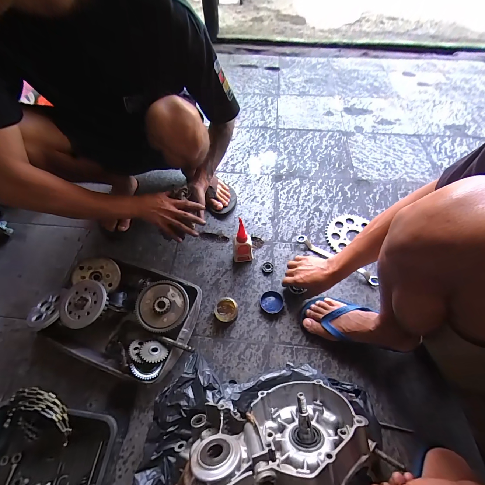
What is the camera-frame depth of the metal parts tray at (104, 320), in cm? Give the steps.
Opposite edges: (44, 297), (190, 348)
Physical size across the line of sight ≈ 38.5 cm
Apparent size = sqrt((190 - 44)^2 + (348 - 297)^2) = 155 px
Focal length ≈ 240 px
Distance from the camera = focal length * physical size / apparent size = 240 * 38.5 / 155 = 59.6 cm
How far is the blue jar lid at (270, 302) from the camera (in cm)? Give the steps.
Opposite edges: (271, 290), (271, 314)
Physical size across the line of sight ≈ 6.5 cm
Apparent size = 314 - 290 = 24 px
Distance from the camera = focal length * physical size / apparent size = 240 * 6.5 / 24 = 65.0 cm
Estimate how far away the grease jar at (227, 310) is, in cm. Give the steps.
Opposite edges: (226, 297), (226, 323)
Physical size across the line of sight ≈ 6.9 cm
Apparent size = 323 - 297 = 26 px
Distance from the camera = focal length * physical size / apparent size = 240 * 6.9 / 26 = 63.7 cm
